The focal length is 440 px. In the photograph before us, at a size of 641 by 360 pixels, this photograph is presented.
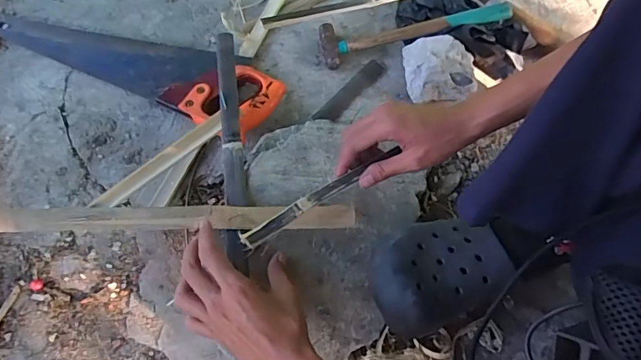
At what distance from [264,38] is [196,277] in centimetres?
42.0

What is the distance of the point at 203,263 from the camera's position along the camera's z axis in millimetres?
426

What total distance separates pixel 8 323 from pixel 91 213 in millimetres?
203

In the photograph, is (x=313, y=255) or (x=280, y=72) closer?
(x=313, y=255)

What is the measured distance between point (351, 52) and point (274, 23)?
13.1 centimetres

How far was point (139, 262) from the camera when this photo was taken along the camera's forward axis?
56.7 cm

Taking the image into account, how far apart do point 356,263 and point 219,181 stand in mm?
223

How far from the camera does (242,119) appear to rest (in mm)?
590

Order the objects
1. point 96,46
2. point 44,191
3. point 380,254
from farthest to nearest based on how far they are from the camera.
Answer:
point 96,46
point 44,191
point 380,254

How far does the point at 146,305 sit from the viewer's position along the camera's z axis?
544 mm

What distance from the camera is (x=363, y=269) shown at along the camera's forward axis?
536mm

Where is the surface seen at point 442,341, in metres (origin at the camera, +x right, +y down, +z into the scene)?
(0.143, 0.190, 0.527)

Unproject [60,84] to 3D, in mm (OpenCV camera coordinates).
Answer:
(-411, -150, 669)

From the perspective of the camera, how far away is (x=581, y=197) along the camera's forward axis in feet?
1.22

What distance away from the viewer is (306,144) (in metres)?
0.57

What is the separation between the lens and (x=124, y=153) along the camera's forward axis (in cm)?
62.0

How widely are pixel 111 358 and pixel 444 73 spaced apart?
0.58 m

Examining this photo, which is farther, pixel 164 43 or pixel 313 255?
pixel 164 43

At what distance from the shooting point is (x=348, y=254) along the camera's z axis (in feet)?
1.76

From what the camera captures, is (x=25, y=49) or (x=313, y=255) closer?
(x=313, y=255)

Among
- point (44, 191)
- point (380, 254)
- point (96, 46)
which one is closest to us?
point (380, 254)

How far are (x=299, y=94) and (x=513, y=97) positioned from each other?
311 millimetres

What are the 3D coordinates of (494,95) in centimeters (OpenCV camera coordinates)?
(18.5, -9.0, 47.6)
